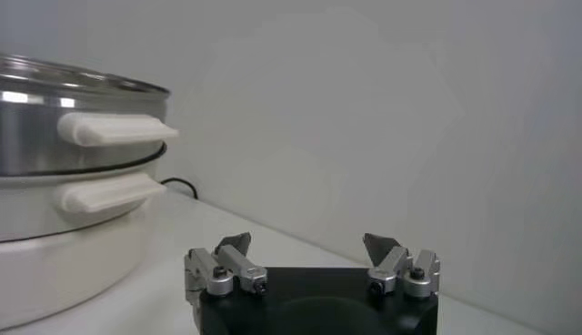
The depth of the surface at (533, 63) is 376 mm.
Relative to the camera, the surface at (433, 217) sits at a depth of 452 mm.
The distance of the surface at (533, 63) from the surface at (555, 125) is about 83 mm.
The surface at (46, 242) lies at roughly 256 mm from the camera.
